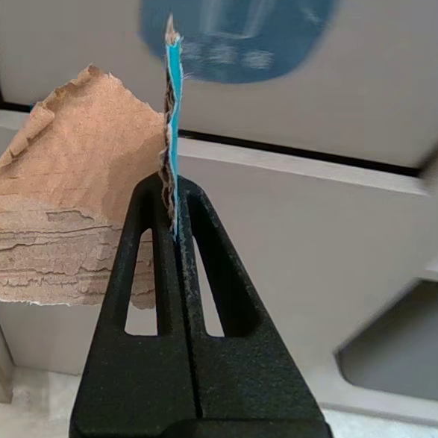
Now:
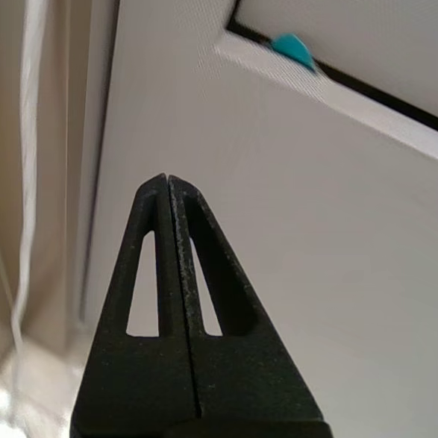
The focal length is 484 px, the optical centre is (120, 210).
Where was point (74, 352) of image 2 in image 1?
[17, 398]
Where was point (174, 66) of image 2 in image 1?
out of view
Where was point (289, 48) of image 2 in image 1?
hidden
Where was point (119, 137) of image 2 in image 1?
out of view
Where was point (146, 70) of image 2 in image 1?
out of view
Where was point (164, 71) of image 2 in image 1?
out of view
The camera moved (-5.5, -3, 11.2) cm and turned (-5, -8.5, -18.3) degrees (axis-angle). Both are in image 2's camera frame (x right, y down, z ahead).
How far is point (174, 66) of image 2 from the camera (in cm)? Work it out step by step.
Same point in image 1: out of view, so can't triangulate
Estimated depth: about 25.3 cm
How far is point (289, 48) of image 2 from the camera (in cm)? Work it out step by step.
Same point in image 1: hidden, so can't triangulate
Estimated depth: about 22.5 cm
